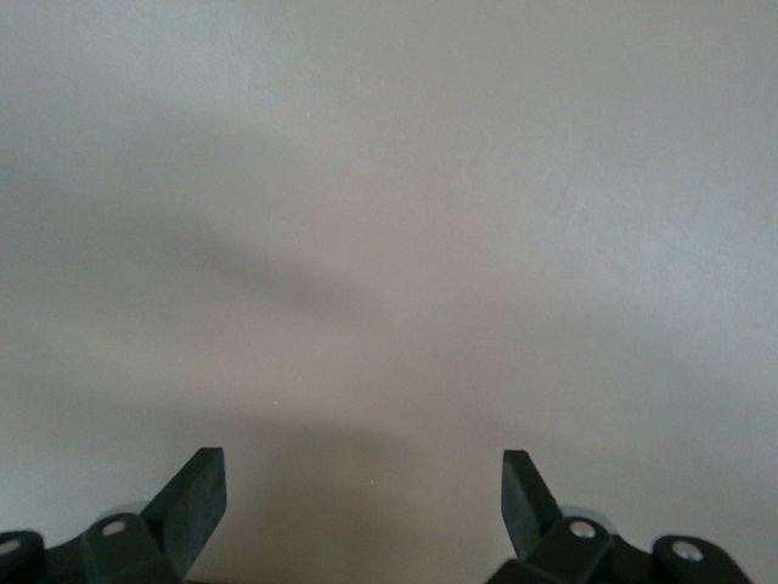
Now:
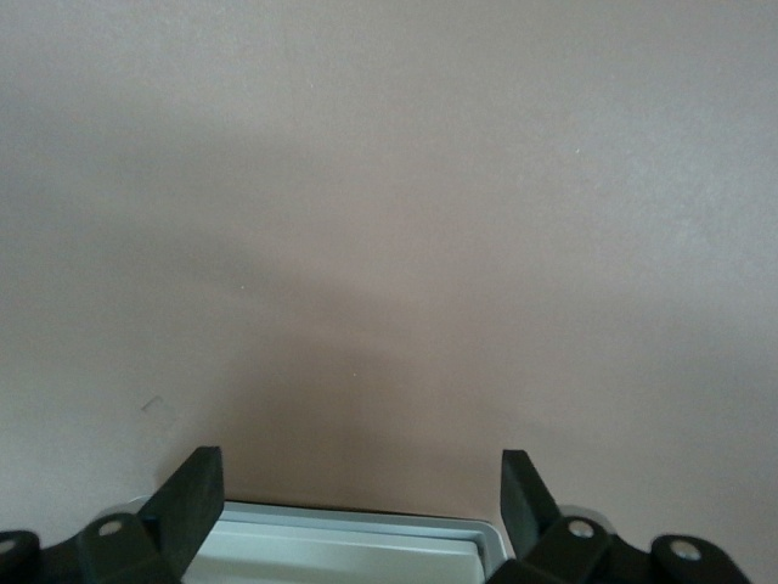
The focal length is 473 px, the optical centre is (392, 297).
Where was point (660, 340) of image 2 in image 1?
[642, 466]
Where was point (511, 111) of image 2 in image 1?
[523, 274]
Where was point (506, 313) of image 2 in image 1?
[509, 438]
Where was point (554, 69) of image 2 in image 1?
[561, 244]
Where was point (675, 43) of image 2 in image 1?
[661, 231]
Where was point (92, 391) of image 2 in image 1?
[126, 486]
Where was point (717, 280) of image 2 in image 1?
[691, 420]
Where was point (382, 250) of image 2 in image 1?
[404, 380]
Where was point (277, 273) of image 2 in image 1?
[309, 394]
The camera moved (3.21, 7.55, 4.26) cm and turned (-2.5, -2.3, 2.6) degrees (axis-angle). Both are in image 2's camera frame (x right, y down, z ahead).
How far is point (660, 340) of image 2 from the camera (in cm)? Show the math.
In image 1: (642, 466)
Lens distortion: small
Without the rotation = (642, 466) rotated by (2.5, 2.3, -2.6) degrees = (670, 435)
Parallax in y = 435 - 340 = 95 px
Pixels from centre = 435 - 297 = 138 px
Depth = (focal length · move down - pixels from centre · move ahead) / parallax = (473 · 7.55 - 138 · 4.26) / 95 = (3571.15 - 587.88) / 95 = 2983.27 / 95 = 31.4 cm
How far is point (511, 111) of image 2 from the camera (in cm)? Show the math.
In image 1: (523, 274)
Lens distortion: small
Without the rotation = (523, 274) rotated by (2.5, 2.3, -2.6) degrees = (542, 246)
Parallax in y = 246 - 111 = 135 px
Pixels from centre = 246 - 297 = -51 px
Depth = (focal length · move down - pixels from centre · move ahead) / parallax = (473 · 7.55 - (-51) · 4.26) / 135 = (3571.15 - (-217.26)) / 135 = 3788.41 / 135 = 28.1 cm
